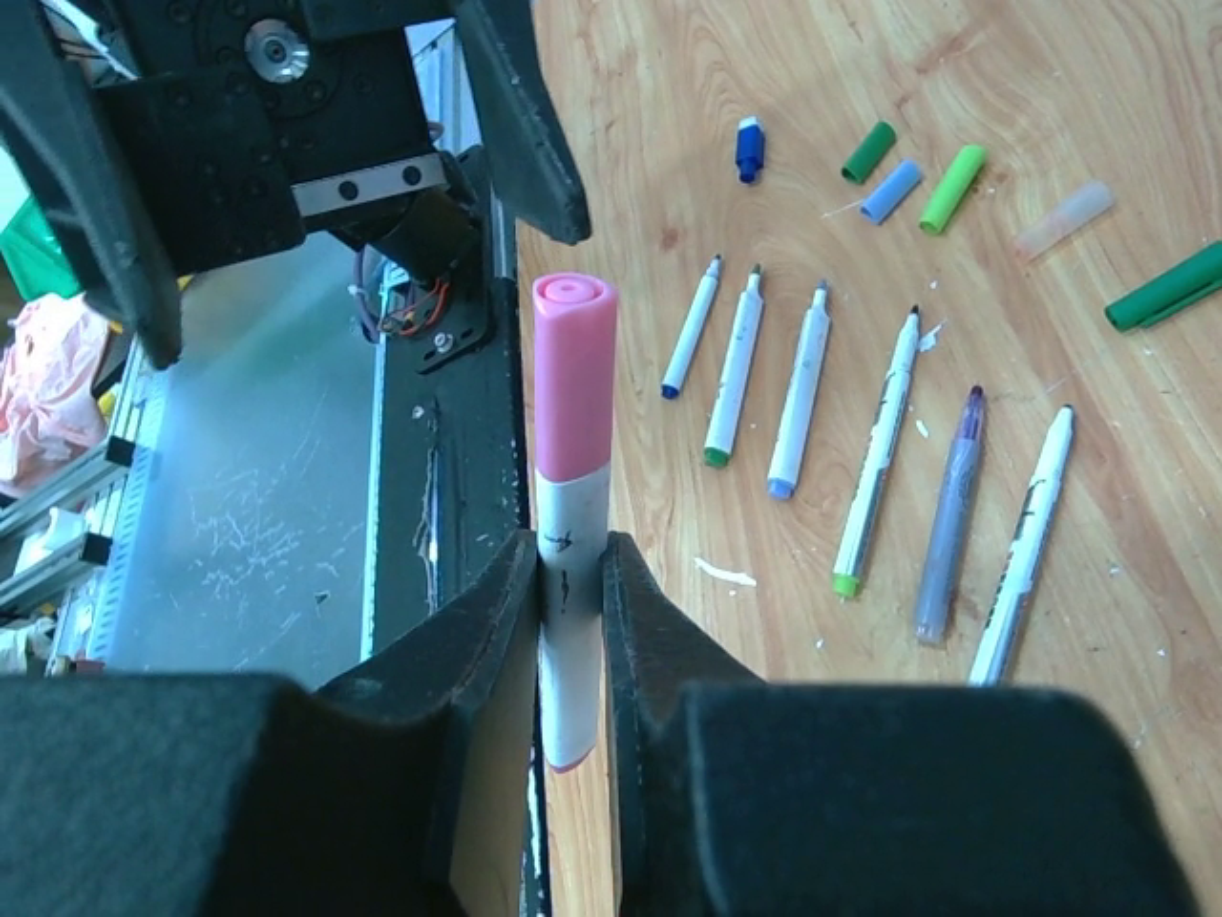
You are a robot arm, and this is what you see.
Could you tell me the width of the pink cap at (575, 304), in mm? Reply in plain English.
To fit around the pink cap at (575, 304), the fingers should spread 11 millimetres.

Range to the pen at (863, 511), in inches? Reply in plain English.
From where the picture was taken, the pen at (863, 511) is about 12 inches away.

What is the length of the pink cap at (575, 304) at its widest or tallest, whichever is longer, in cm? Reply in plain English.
Taking its longest dimension, the pink cap at (575, 304) measures about 3 centimetres.

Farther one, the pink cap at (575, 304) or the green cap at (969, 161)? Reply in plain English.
Depth comparison of the pink cap at (575, 304) and the green cap at (969, 161): the farther is the green cap.

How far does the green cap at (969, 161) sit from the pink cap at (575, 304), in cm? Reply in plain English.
Between the pink cap at (575, 304) and the green cap at (969, 161), the distance is 31 centimetres.

